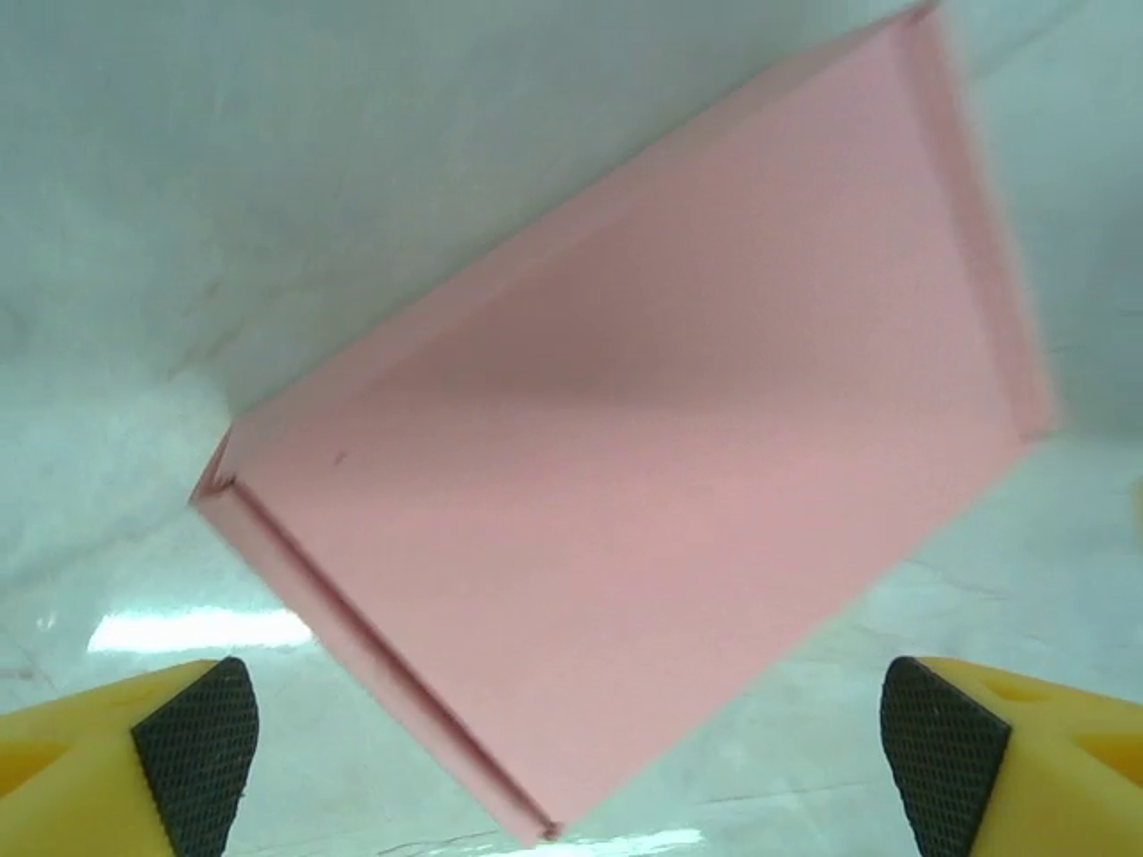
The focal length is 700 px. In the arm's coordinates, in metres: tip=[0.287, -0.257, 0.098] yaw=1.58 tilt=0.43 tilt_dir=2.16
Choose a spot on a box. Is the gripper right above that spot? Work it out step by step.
Box: at (661, 466)
Where the gripper would land: (491, 581)
Gap right in the picture ≈ 0.033 m
Gap up in the picture ≈ 0.018 m
Picture right, in the arm's axes = (cos(yaw), sin(yaw)) = (cos(1.58), sin(1.58)) = (-0.009, 1.000)
Picture up, in the arm's axes = (-sin(yaw), cos(yaw)) = (-1.000, -0.009)
Move = gap right × picture right + gap up × picture up = 0.033 × (-0.009, 1.000) + 0.018 × (-1.000, -0.009) = (-0.018, 0.033) m
Goal = tip + move = (0.287, -0.257) + (-0.018, 0.033) = (0.269, -0.224) m
Distance to move = √((-0.018)² + 0.033²) = 0.038 m
Lined up (within 0.02 m)? 0.038 ≥ 0.02, so no
